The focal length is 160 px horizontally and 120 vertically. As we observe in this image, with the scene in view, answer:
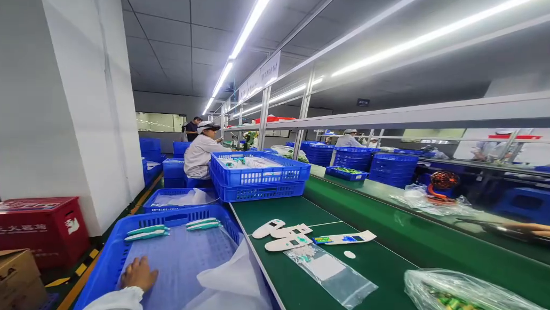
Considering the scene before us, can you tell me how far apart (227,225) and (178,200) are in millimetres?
471

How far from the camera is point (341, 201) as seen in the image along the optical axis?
771mm

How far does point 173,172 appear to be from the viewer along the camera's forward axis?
1.086 metres

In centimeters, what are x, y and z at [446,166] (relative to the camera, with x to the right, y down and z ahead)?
(128.5, 13.3, 156.8)

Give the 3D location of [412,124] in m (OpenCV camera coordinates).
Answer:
(1.253, -0.356, 1.900)

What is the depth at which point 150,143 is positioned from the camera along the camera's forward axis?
122.4 cm

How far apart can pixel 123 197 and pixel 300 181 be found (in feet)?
3.019

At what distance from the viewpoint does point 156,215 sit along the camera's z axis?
45.6cm

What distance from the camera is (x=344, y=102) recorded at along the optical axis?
2116 mm

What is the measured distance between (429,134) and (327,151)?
82.3cm

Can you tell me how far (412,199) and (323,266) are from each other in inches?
23.60

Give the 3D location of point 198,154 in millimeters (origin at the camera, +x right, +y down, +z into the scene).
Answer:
(-512, -7, 1035)

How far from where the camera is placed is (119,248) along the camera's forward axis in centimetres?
32.6

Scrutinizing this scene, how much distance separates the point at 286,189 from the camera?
67.9 centimetres

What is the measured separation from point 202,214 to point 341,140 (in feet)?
5.650

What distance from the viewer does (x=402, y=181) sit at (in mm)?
1563

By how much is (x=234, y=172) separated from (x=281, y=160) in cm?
37.4

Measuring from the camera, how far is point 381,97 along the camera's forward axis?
1.774 meters
